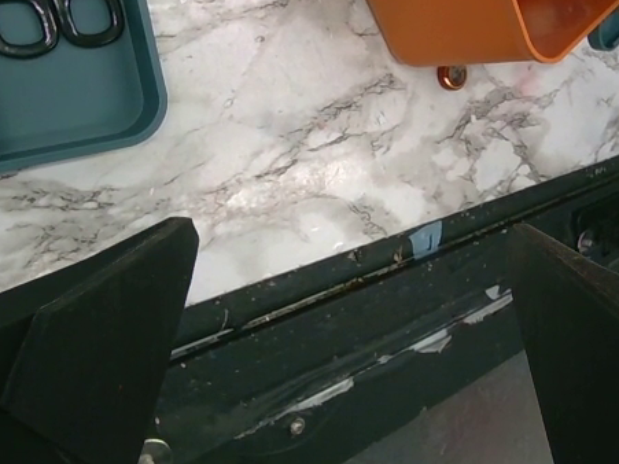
fingertip-to-teal tray at x=0, y=114 lateral offset: left: 169 mm
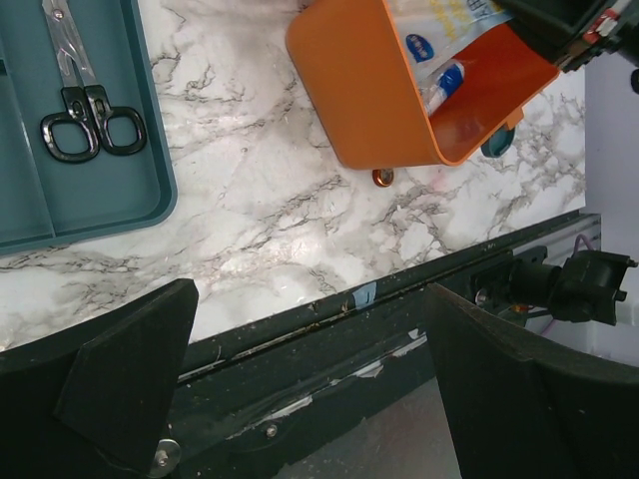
fingertip-to-teal tray at x=54, y=202 lateral offset: left: 170 mm
